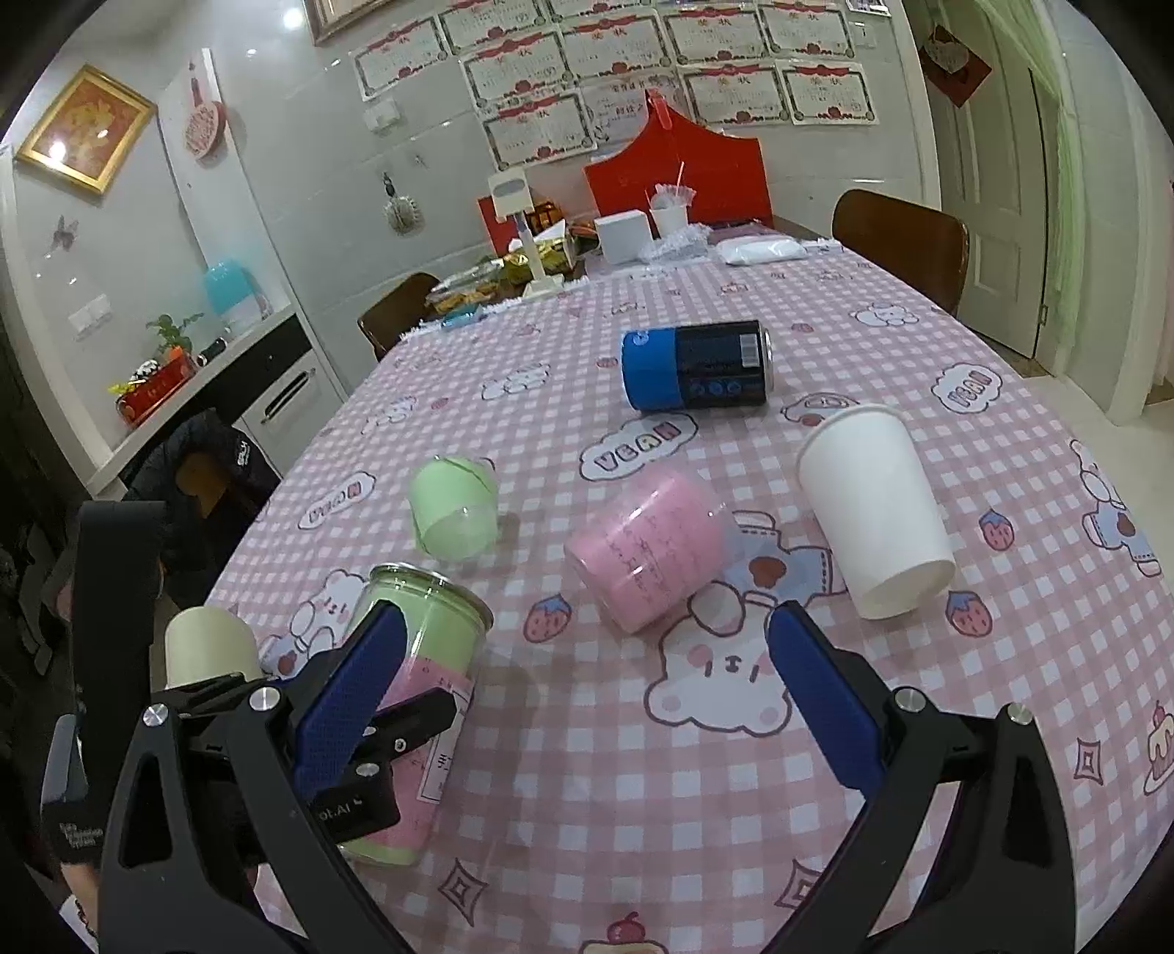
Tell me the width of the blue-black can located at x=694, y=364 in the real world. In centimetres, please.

Best guess: 6.4 centimetres.

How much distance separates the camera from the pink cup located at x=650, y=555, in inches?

7.7 inches or so.

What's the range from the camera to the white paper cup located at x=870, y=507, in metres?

0.172 metres, roughly.

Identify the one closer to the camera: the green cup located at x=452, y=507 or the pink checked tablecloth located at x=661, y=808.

The closer one is the pink checked tablecloth.

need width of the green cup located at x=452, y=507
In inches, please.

My estimate is 2.2 inches.

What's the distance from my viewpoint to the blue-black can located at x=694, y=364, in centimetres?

Roughly 31.4 centimetres.

